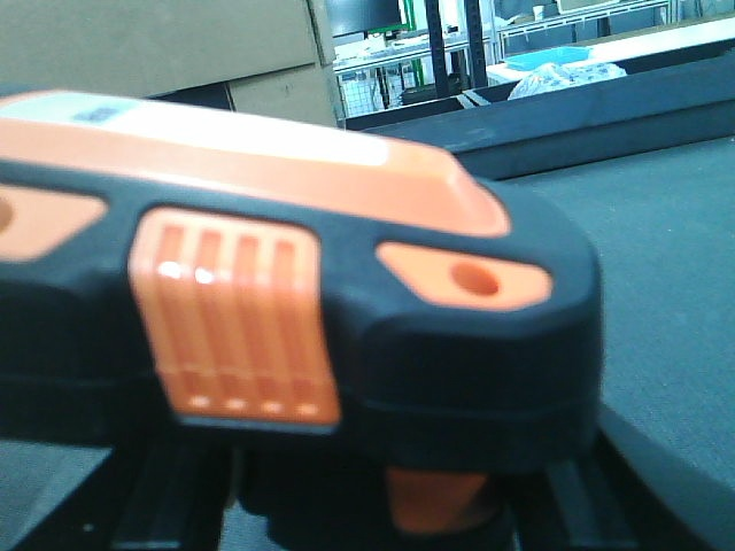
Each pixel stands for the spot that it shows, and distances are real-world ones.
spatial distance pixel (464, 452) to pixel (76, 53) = 69.8 cm
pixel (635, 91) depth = 62.0 cm
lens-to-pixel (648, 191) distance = 53.7 cm
